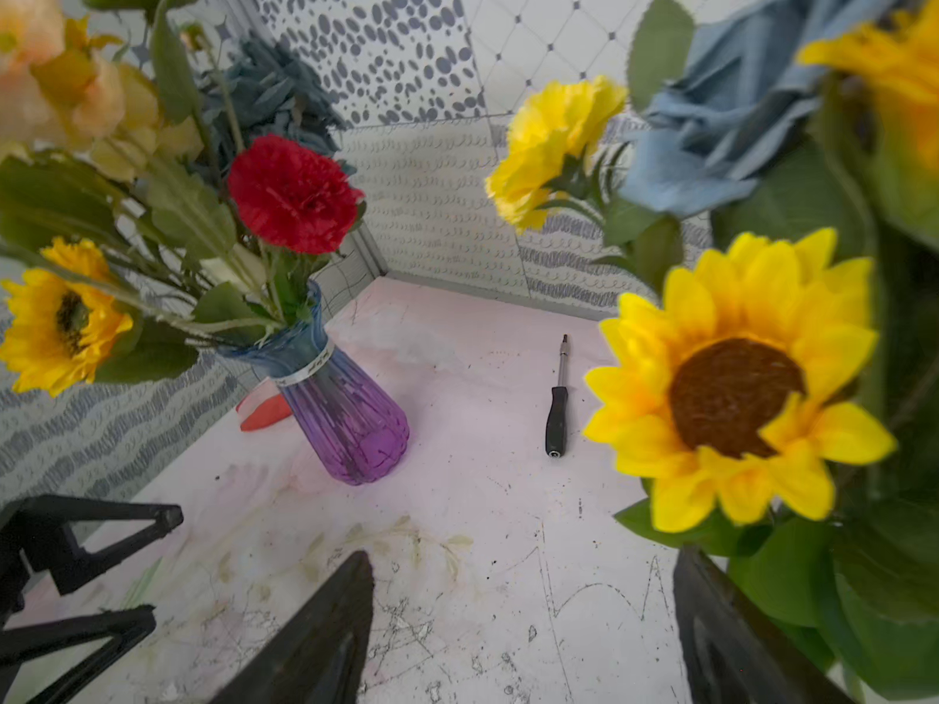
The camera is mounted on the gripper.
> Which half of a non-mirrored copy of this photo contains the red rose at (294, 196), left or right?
Left.
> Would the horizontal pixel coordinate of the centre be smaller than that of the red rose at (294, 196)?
No.
